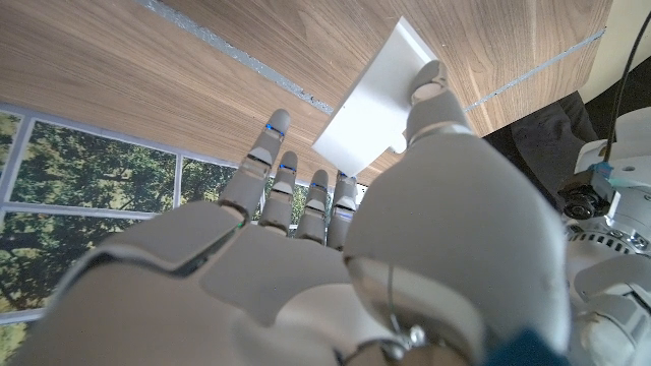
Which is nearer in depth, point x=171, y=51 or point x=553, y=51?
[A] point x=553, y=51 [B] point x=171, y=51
B
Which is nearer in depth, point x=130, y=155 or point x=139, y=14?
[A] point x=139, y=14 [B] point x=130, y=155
A
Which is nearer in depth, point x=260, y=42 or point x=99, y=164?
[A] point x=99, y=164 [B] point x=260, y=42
B
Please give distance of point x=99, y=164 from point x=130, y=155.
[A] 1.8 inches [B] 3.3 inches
A
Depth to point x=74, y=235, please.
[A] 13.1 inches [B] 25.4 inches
A
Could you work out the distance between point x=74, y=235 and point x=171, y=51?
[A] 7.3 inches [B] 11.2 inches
B
